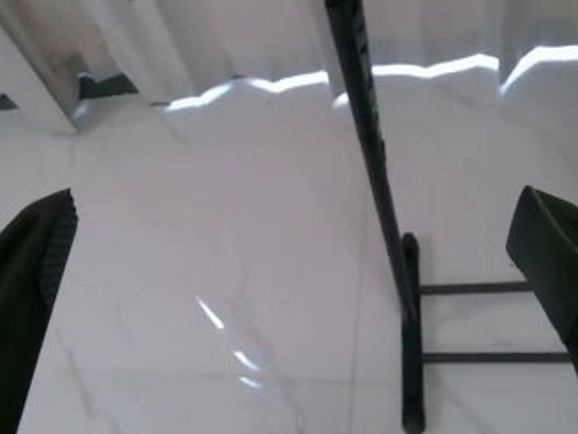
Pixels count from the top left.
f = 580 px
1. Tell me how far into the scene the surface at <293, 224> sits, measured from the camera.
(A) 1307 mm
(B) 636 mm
A
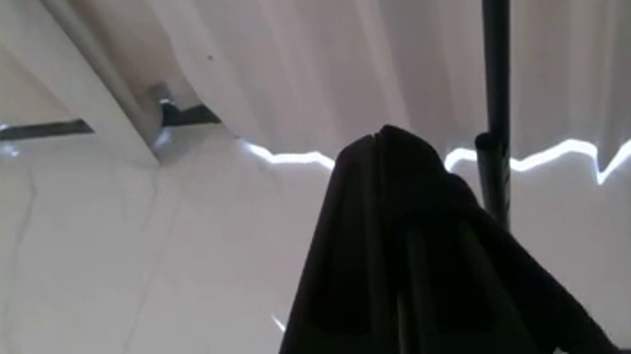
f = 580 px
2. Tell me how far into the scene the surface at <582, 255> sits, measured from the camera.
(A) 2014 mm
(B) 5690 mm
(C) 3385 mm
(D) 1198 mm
D
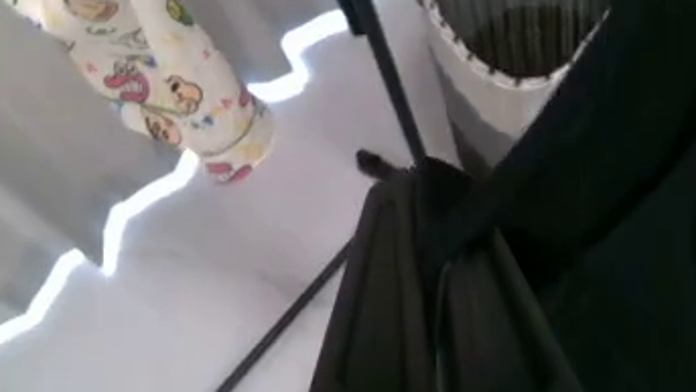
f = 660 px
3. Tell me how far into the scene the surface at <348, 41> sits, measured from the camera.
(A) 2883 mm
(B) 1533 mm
B
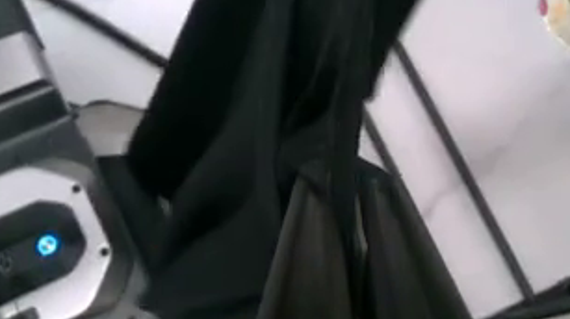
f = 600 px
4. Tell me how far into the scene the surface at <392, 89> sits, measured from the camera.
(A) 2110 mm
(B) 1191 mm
B
